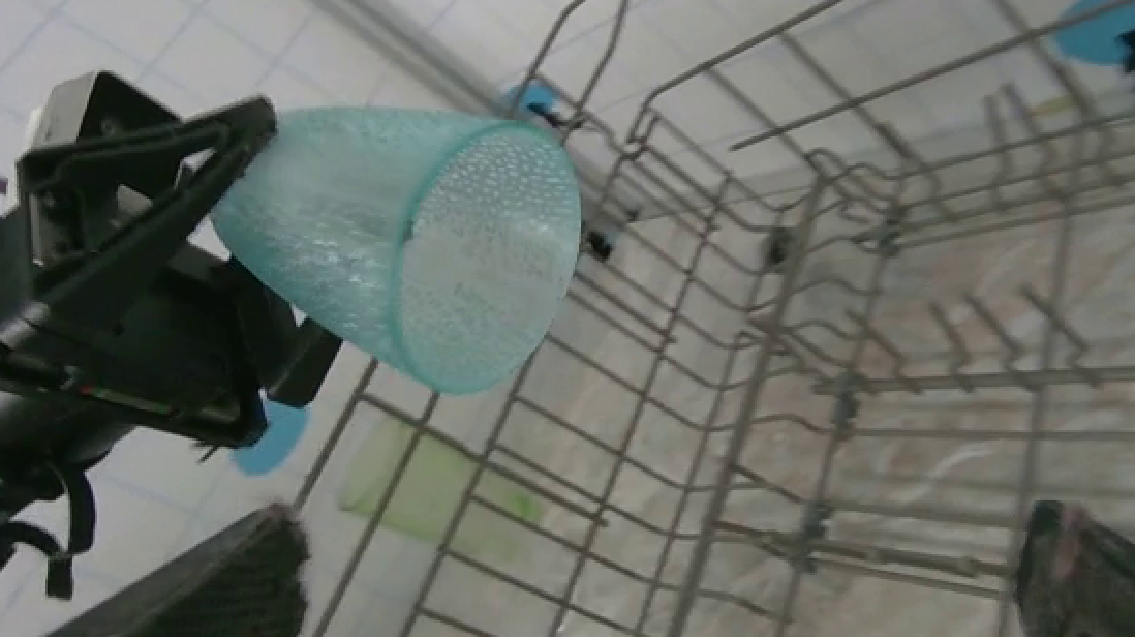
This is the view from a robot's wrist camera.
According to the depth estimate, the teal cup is 19.8cm from the camera.
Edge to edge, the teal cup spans 9.4cm.
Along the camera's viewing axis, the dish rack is 47.7cm out.
